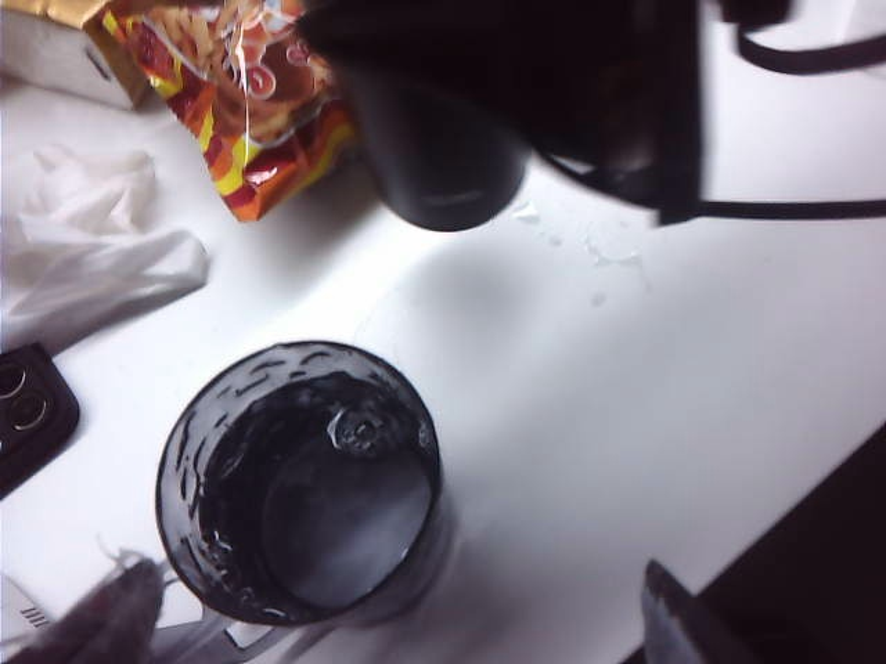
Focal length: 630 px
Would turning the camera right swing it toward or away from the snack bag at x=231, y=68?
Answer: Away from
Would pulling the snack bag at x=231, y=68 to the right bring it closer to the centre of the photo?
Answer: Yes
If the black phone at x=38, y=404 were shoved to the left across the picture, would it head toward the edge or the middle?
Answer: The edge
